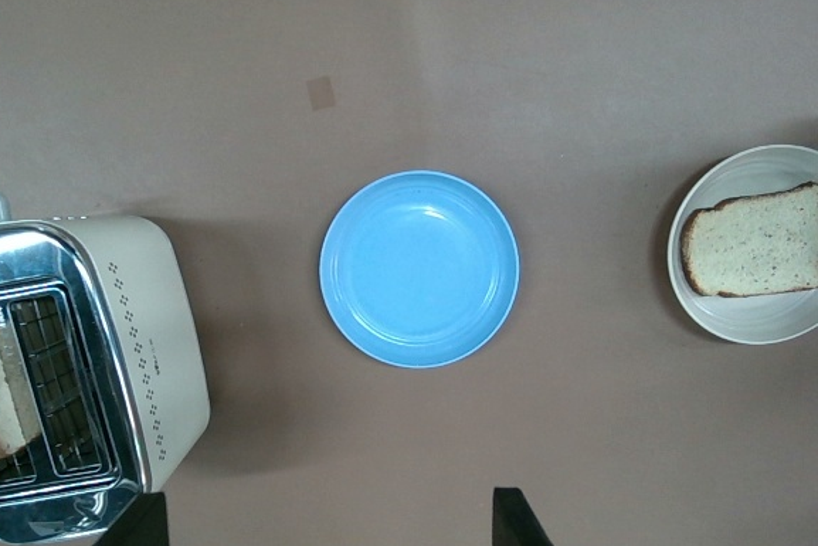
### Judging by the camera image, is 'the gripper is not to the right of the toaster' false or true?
false

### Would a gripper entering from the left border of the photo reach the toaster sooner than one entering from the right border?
yes

